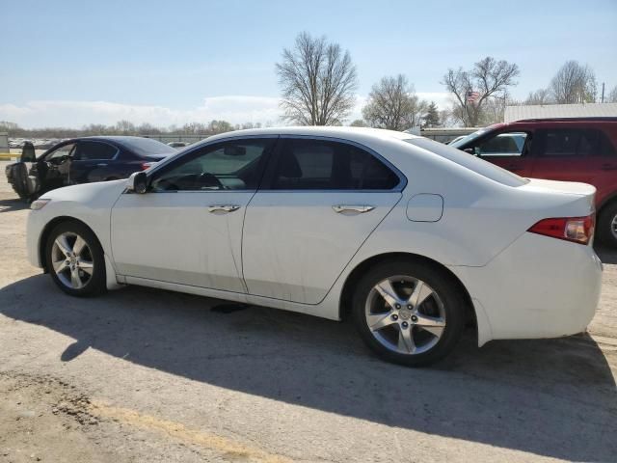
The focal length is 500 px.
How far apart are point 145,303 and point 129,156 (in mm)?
5688

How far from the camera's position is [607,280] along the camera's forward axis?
18.1 feet

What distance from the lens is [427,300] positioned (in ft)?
11.0

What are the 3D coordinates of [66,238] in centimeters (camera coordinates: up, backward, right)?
(-7, -473, -230)

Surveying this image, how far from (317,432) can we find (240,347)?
1.22 meters

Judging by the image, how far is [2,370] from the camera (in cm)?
336

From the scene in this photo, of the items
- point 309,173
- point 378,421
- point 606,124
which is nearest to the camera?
point 378,421

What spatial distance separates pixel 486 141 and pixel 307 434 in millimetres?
6205

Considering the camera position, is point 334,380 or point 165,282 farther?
point 165,282

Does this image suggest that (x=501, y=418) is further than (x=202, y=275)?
No

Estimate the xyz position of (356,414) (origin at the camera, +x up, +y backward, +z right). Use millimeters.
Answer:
(-1057, -2887, 276)

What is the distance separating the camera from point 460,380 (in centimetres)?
328

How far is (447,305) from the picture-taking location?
3225 mm

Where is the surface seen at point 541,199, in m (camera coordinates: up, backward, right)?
(0.20, -3.12, 1.45)

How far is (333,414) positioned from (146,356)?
1508 millimetres

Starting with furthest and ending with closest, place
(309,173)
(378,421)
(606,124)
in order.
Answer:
(606,124) → (309,173) → (378,421)

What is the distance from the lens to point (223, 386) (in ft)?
10.5

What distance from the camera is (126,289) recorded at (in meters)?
5.03

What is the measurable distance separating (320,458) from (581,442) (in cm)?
137

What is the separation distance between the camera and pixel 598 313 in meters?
4.49

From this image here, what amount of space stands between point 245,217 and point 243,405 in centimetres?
140

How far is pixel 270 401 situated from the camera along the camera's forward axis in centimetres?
302
